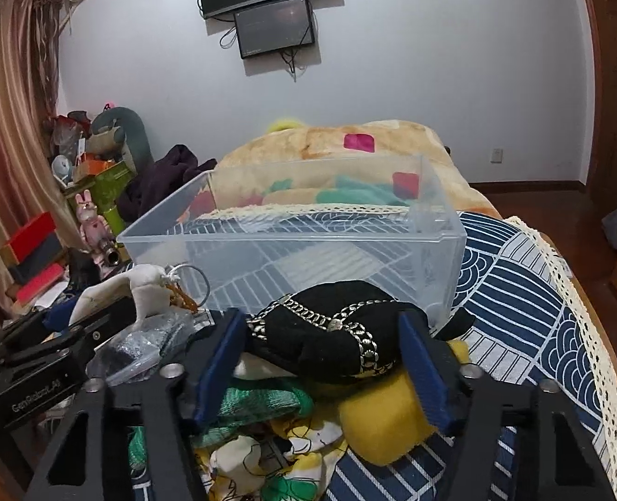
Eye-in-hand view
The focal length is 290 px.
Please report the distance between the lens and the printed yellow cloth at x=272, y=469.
Its depth is about 4 inches.
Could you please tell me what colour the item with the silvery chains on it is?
The item with the silvery chains is black.
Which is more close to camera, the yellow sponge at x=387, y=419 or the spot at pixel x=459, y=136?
The yellow sponge at x=387, y=419, by the look of it.
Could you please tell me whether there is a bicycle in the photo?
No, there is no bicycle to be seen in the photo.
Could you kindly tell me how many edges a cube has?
Twelve edges.
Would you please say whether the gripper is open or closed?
It is open.
